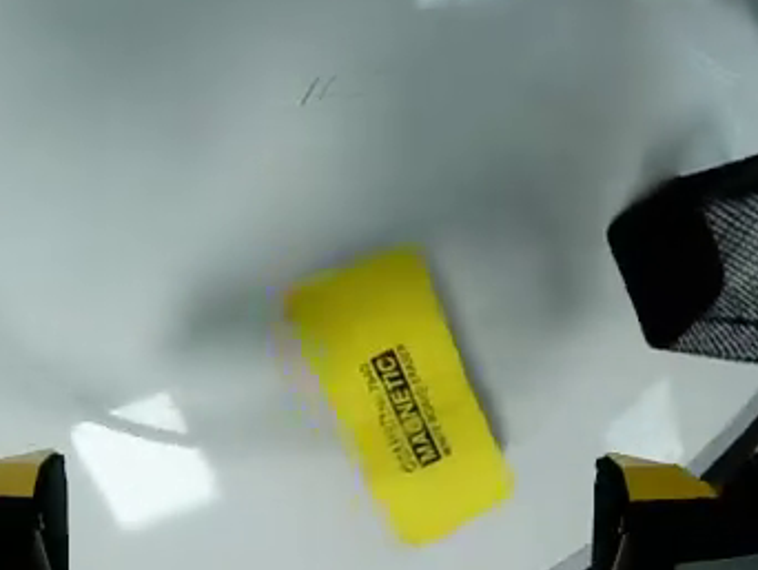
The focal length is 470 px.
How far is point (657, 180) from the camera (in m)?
0.200
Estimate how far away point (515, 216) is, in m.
0.190
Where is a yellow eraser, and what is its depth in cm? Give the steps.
Position in the image: (380, 351)
Endpoints: (342, 421), (465, 371)
Apparent size = √((465 - 342)² + (421 - 371)²) = 133 px
Physical size ≈ 4.7 cm
Depth = focal length · physical size / apparent size = 470 · 4.7 / 133 = 16.6 cm
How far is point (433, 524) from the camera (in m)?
0.154
